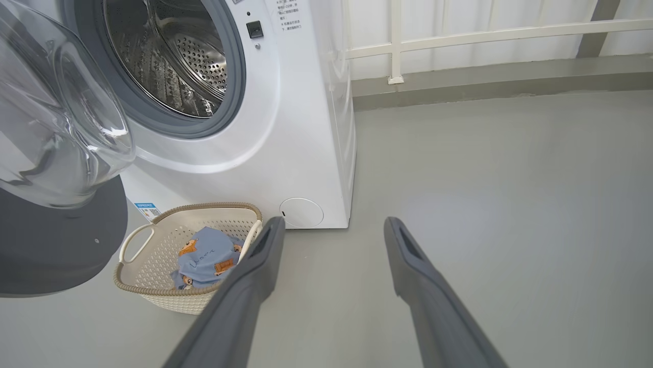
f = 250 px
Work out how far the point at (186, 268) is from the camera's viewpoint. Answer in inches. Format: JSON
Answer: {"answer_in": 20.1}
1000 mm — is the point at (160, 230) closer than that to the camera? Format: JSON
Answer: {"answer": true}
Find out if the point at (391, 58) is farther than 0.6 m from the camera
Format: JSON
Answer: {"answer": true}
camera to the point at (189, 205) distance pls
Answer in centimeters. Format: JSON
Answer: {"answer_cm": 64.6}
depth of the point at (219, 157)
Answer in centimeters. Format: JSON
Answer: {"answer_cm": 55.0}
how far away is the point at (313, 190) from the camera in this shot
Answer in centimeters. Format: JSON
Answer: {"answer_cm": 55.0}
